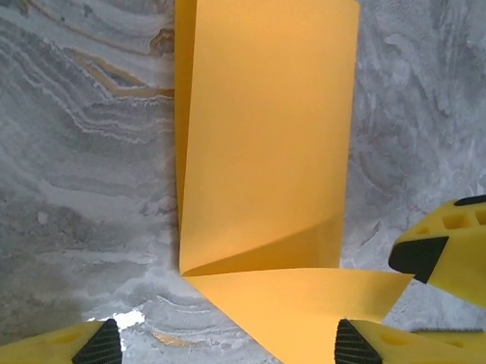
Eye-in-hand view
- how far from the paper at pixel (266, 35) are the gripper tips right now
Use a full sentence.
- Measured at the fingertips, my distance to the paper is 10.0 cm.
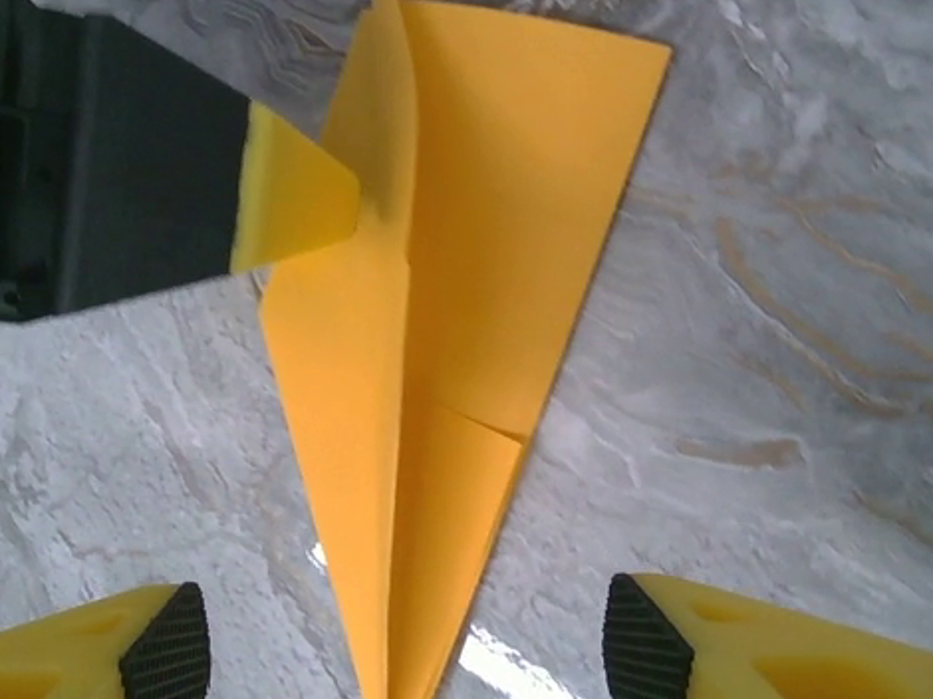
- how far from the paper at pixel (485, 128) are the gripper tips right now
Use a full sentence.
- Measured at the fingertips, my distance to the paper at pixel (485, 128) is 13.7 cm.
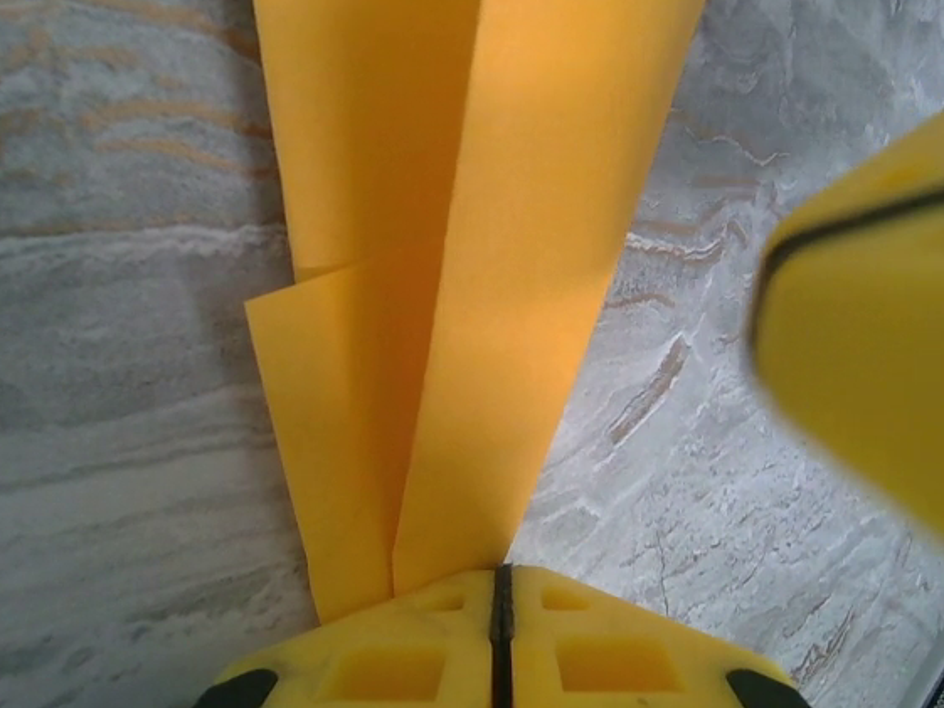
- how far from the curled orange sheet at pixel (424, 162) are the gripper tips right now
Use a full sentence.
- Measured at the fingertips, my distance to the curled orange sheet is 6.1 cm.
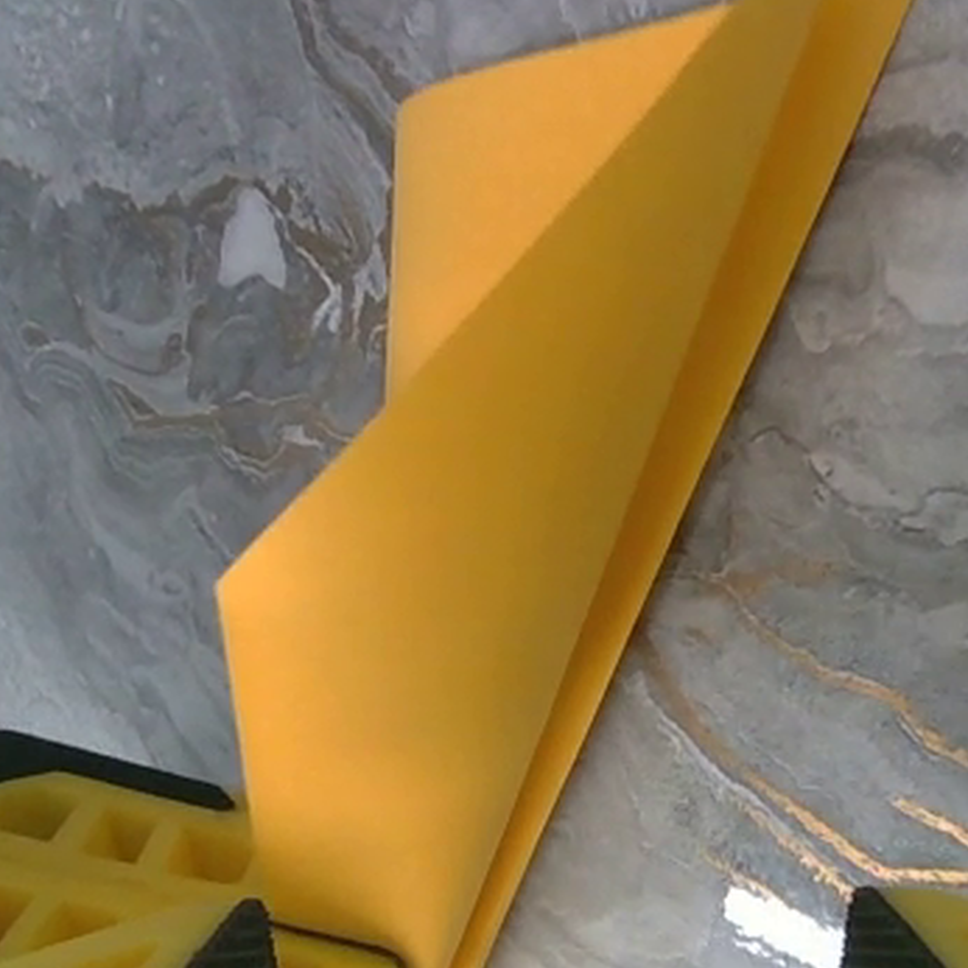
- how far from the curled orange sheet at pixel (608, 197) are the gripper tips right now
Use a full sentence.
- Measured at the fingertips, my distance to the curled orange sheet is 6.8 cm.
